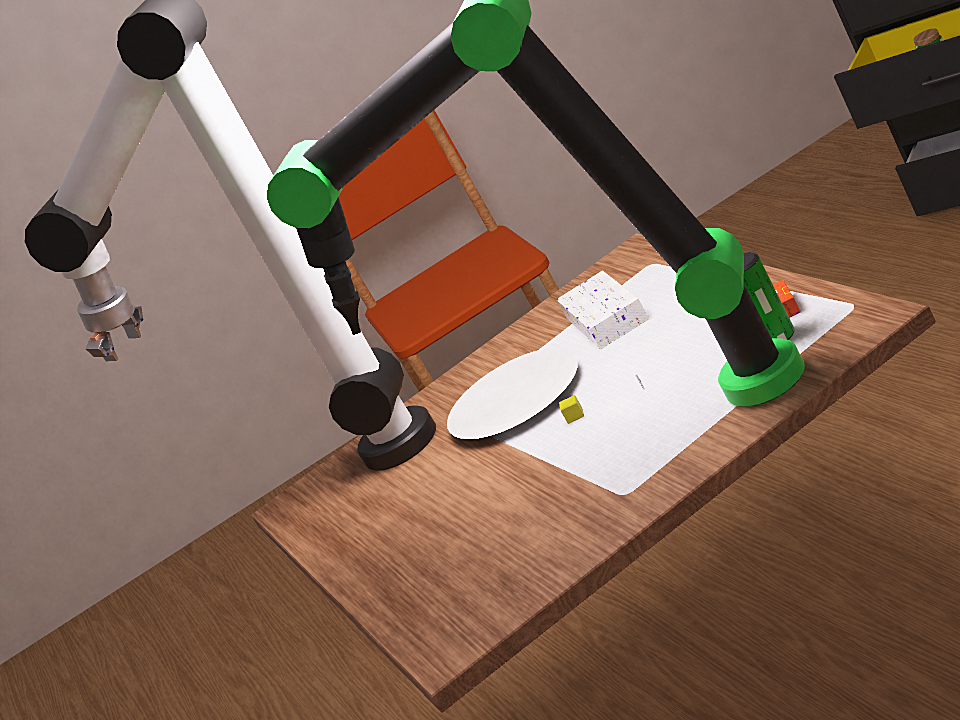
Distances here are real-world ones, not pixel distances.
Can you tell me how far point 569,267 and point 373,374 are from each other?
236.1 cm

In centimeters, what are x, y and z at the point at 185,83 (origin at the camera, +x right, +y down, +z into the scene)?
(-42.5, -39.9, 235.9)

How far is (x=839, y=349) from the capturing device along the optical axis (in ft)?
7.29

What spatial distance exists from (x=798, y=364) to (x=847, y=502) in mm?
1199

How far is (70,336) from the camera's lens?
4.53m

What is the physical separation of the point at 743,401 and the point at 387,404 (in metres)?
0.61

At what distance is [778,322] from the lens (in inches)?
90.41

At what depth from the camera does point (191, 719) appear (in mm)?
3917

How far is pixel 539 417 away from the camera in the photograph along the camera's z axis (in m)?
2.50

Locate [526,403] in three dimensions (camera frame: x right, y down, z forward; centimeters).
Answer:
(7.3, 6.8, 255.5)

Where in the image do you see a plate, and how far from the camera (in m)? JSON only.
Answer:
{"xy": [512, 393], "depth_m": 2.611}

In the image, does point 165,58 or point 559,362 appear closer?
point 165,58

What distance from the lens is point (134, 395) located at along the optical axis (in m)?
4.62

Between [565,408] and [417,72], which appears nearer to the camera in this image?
[417,72]

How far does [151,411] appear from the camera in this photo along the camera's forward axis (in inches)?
183.05

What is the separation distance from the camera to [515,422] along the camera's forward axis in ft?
8.19

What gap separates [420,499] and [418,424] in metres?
0.18

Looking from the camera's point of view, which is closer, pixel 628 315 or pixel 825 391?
pixel 825 391
